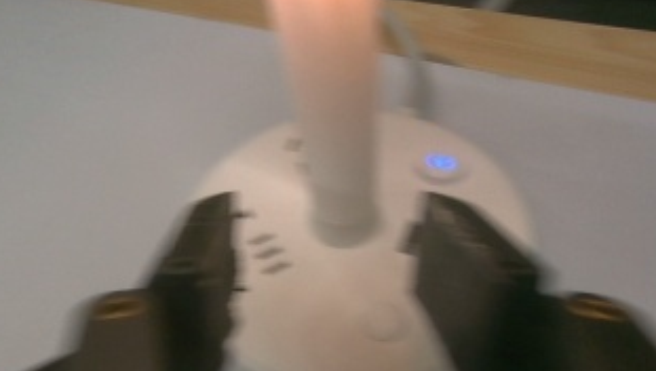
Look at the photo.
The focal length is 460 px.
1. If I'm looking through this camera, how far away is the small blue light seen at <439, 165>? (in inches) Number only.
6.5
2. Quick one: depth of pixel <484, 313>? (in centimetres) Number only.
7.6
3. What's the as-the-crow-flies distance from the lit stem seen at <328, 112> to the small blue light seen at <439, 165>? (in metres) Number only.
0.067
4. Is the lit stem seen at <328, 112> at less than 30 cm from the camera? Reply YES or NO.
YES
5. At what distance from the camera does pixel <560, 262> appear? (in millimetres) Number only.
173
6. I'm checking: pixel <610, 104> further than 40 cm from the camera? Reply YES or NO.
NO
